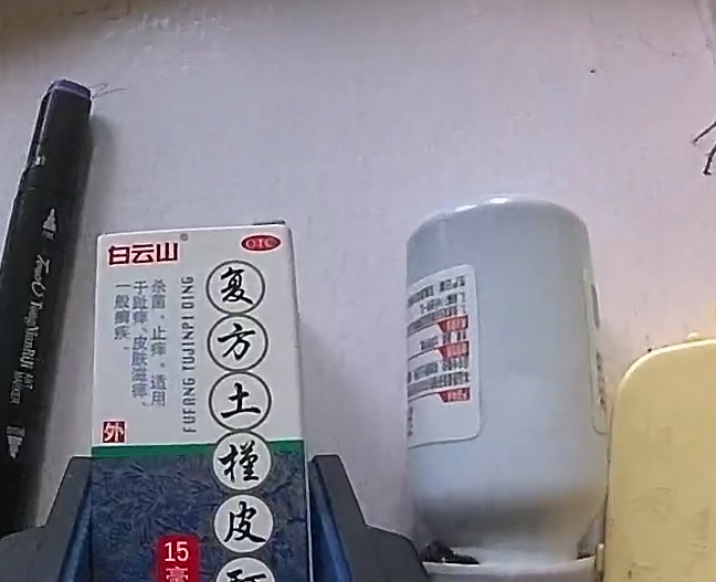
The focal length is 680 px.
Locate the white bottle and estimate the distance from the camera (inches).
506,380, 3.8 inches
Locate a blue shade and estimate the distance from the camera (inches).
I don't see a blue shade.
